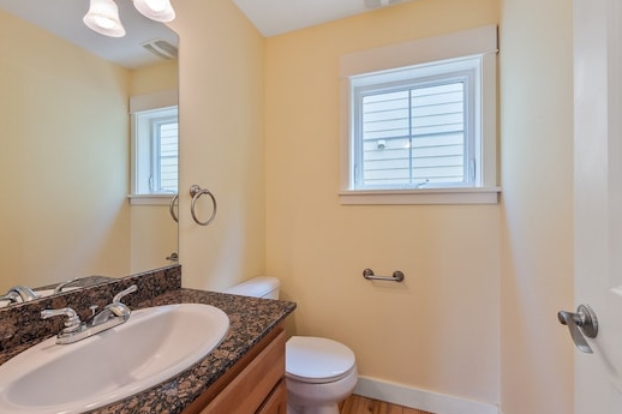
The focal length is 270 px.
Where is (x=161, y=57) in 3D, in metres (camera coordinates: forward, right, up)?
(1.10, -0.61, 0.62)

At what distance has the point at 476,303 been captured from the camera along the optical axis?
1.39 meters

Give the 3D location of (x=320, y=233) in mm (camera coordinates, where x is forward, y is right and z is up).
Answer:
(1692, 60, -169)

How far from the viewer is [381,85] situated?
1.64m

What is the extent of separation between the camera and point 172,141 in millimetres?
1145

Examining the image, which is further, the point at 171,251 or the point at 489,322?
the point at 489,322

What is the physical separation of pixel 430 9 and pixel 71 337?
203cm

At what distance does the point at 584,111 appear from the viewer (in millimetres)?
567

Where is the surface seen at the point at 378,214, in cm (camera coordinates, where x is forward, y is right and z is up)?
(155, 40, -4)

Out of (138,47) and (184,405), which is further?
(138,47)

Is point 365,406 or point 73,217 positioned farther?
point 365,406

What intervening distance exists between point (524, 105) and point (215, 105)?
1396 millimetres

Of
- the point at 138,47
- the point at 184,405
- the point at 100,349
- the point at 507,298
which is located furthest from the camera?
the point at 507,298

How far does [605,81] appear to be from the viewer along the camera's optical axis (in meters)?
0.50

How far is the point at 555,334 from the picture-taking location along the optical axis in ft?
2.75

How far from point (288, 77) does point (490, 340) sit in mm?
1936

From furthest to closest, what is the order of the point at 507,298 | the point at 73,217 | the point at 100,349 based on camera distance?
1. the point at 507,298
2. the point at 73,217
3. the point at 100,349

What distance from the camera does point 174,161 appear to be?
116cm

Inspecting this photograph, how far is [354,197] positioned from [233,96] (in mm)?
910

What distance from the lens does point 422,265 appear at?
1.47m

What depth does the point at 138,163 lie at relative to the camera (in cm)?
104

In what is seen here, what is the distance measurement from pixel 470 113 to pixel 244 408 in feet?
5.52

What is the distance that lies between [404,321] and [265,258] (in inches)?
37.4
